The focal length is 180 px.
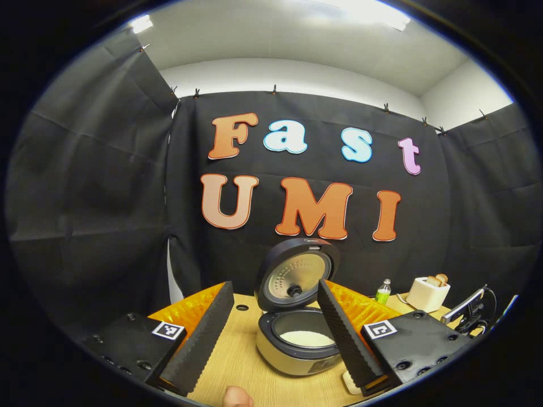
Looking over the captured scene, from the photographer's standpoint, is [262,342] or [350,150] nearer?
[262,342]

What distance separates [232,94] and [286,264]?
3.795 feet

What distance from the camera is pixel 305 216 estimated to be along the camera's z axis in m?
0.850

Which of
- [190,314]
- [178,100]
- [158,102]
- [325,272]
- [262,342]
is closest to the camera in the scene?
[190,314]

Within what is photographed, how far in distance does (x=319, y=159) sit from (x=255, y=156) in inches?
13.04

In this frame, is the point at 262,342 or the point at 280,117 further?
the point at 280,117

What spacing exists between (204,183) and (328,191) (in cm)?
65.6

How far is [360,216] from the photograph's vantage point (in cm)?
83.7

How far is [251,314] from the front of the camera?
640 millimetres

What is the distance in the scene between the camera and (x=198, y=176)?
3.156ft

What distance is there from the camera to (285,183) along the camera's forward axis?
87.7cm

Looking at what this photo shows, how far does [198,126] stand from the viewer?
3.137 feet

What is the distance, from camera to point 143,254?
2.338 ft

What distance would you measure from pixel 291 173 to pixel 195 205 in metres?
0.580

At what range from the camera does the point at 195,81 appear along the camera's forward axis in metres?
0.984

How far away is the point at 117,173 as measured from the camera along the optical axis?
559 mm

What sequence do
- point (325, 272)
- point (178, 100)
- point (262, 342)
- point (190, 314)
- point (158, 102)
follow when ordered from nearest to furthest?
point (190, 314) < point (262, 342) < point (325, 272) < point (158, 102) < point (178, 100)

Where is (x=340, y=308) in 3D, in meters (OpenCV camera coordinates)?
(0.044, 0.075, 0.090)

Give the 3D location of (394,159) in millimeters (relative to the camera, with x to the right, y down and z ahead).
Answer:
(690, -283, 818)

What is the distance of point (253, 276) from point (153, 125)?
1.111 meters

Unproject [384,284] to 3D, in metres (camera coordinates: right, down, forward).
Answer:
(0.487, 0.388, 0.590)

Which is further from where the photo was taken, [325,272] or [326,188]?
[326,188]

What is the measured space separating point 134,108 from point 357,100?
1.337 m
